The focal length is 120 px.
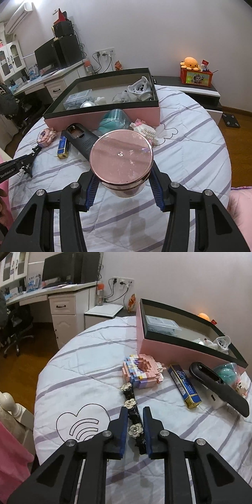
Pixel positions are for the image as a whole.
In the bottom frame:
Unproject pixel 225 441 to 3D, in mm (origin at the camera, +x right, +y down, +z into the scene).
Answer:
(152, 98, 116)

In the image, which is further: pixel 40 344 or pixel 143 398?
pixel 40 344

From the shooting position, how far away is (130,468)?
95 mm

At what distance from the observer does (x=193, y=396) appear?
0.502 ft

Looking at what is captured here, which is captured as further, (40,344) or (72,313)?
(40,344)

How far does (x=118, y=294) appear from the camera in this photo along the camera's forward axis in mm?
1118

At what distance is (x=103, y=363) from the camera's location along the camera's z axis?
183mm

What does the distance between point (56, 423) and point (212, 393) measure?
235 millimetres

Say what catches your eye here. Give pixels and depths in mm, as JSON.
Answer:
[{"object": "black flower-studded hair clip", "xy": [135, 423], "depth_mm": 112}]

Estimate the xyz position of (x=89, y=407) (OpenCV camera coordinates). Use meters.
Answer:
(-0.044, 0.035, 0.134)

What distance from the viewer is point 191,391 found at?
0.158 m

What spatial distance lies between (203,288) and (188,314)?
3.579 feet

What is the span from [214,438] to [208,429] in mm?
19

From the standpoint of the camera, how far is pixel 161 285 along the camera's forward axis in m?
0.948

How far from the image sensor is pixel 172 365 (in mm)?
190

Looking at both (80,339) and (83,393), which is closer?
(83,393)

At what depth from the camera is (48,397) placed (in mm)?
132

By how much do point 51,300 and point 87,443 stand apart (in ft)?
3.929
